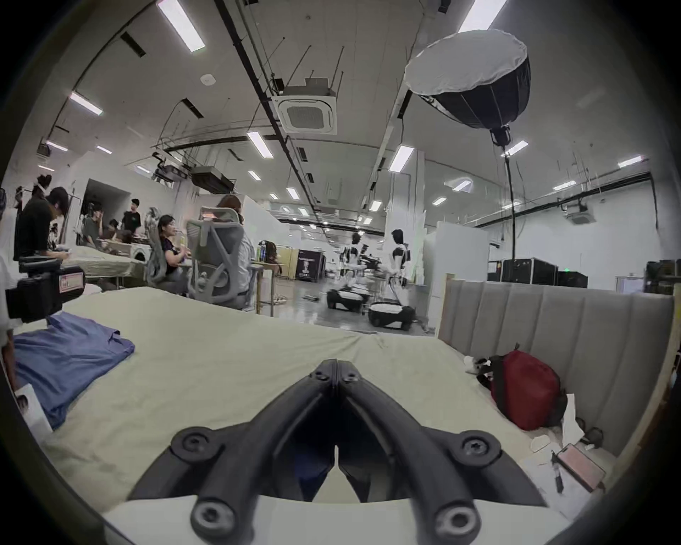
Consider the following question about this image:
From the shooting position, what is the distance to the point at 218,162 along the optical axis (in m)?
5.87

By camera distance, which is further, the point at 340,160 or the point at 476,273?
the point at 340,160

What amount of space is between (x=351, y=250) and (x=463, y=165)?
5536 millimetres

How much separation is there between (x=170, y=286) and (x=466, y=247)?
3.89m

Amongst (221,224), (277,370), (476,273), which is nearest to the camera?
(277,370)

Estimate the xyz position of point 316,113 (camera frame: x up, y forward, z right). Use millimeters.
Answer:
(2635, 2648, -393)

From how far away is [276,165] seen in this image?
6406mm

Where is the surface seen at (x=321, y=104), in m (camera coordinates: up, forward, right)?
(2.623, 2.442, -0.294)

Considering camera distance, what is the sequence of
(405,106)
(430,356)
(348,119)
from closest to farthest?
(430,356)
(405,106)
(348,119)

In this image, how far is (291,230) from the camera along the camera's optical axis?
7.88 meters

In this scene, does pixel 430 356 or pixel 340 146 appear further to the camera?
pixel 340 146

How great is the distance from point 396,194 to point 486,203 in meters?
3.92

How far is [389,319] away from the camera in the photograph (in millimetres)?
2905

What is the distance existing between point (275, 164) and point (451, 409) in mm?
7732

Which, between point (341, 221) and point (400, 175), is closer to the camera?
point (400, 175)

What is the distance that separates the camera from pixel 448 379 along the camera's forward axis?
1.845 ft

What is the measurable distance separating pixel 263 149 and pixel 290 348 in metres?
4.98

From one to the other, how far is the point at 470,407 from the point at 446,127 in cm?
624.5

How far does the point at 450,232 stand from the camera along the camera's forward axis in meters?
2.94

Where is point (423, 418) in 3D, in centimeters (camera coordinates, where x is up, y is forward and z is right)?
(-34.4, 37.1, 19.5)

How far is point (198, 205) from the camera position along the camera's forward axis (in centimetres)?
608.5

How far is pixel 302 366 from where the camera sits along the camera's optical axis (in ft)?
1.91

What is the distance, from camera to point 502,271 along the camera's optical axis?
348.8 centimetres
